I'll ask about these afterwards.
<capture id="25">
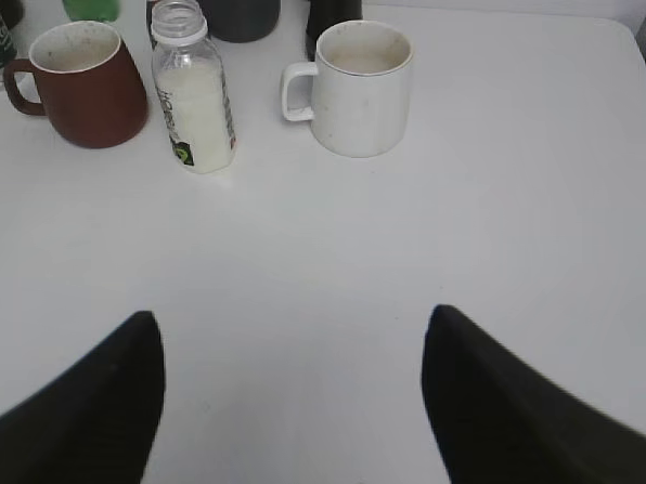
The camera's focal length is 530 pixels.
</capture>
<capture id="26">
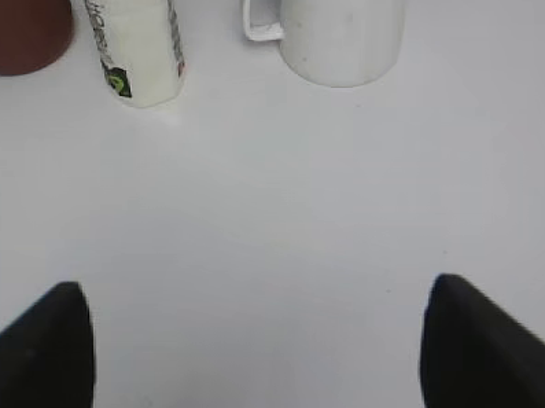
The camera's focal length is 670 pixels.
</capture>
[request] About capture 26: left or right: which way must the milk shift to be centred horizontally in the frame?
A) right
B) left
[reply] A
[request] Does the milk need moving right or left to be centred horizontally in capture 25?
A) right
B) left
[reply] A
